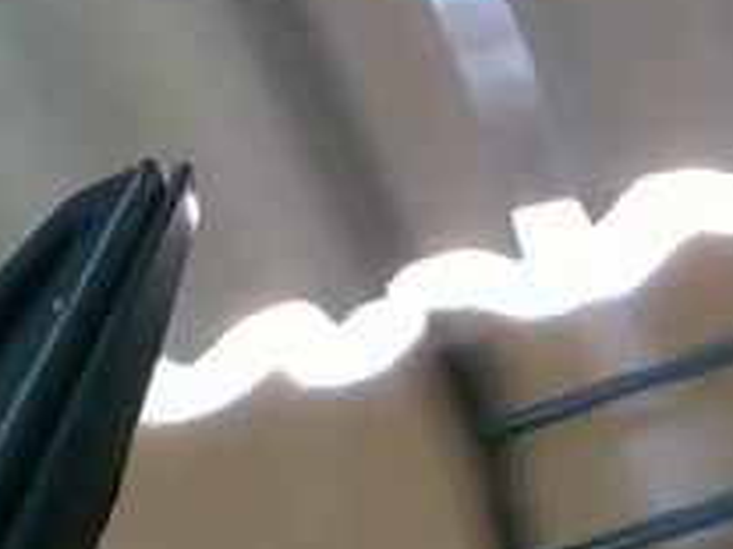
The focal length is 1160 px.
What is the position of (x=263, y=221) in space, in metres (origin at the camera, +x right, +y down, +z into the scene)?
(-0.095, -0.053, 1.141)

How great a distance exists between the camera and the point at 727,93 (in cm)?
108.4

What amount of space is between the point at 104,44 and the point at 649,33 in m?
0.488

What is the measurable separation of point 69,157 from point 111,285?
3.096 ft

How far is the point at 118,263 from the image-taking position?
19.7 cm

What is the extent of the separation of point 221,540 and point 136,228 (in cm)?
96.2

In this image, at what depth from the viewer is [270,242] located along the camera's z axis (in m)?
1.159

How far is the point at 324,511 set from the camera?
1.100 metres

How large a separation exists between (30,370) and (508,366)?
98.5cm

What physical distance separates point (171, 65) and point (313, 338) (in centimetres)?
33.9

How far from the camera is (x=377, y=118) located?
110.3 centimetres

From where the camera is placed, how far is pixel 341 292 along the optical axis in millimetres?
1197

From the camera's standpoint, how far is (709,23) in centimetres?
103.2

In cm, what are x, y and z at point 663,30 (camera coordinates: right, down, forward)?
(27.7, -22.9, 104.4)

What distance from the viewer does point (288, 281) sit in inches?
47.11

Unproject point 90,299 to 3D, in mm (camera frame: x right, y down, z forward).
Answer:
(-42, 4, 187)

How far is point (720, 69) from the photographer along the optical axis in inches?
41.94

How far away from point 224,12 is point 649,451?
52.8cm

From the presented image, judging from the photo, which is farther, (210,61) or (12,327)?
(210,61)
